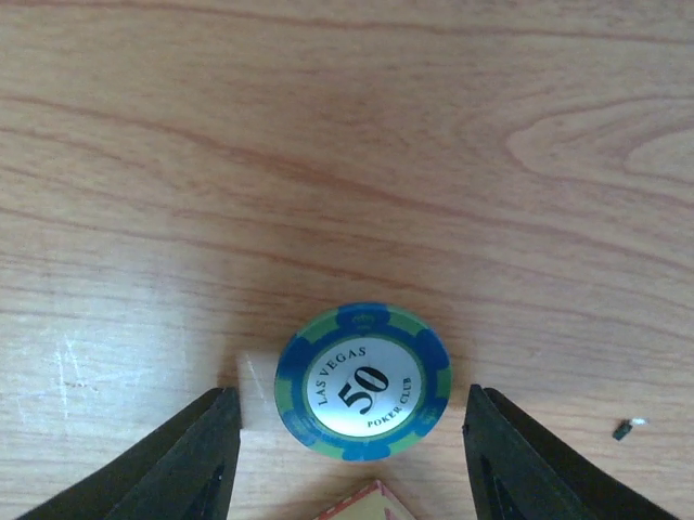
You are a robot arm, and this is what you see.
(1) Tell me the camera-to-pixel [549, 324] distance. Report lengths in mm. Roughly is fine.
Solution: 95
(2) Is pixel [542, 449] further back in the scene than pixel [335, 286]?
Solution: No.
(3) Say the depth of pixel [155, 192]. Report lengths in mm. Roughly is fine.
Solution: 80
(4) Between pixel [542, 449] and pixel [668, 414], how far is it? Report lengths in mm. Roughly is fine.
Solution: 68
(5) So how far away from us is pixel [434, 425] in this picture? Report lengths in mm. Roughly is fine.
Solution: 96
